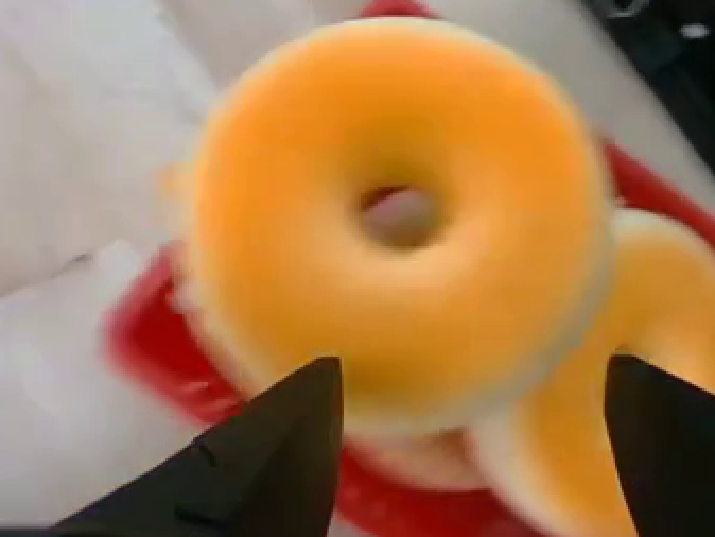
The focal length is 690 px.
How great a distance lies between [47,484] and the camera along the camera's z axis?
0.184 m

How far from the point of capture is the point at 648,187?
7.18 inches

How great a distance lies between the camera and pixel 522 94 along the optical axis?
121 millimetres

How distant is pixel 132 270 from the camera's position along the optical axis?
20.2 cm

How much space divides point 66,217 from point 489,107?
135mm

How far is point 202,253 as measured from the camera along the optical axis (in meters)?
0.117

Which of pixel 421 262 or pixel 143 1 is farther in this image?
pixel 143 1

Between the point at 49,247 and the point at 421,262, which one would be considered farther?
the point at 49,247

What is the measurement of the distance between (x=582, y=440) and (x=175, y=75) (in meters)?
0.162

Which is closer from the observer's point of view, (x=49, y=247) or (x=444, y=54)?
(x=444, y=54)

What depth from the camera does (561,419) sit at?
145mm

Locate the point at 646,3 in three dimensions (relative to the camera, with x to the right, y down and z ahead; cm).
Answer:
(10.1, -9.3, 23.0)

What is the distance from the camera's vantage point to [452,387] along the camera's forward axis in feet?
0.381

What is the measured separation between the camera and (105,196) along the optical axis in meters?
0.206

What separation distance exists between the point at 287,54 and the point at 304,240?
0.033 metres

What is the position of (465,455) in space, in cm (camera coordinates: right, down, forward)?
(2.4, 4.1, 15.0)
